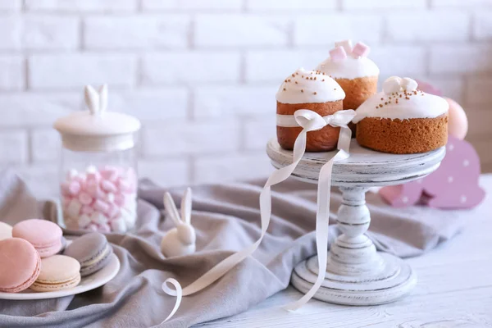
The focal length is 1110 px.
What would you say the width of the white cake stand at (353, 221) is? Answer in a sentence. To fit around the white cake stand at (353, 221), the fingers should spread 162 mm.
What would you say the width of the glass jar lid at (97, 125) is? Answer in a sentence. To fit around the glass jar lid at (97, 125), the fingers should spread 96 mm.
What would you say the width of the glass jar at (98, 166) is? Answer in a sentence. To fit around the glass jar at (98, 166), the fingers should spread 85 mm.
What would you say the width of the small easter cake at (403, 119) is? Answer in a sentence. To fit around the small easter cake at (403, 119), the fingers should spread 91 mm.
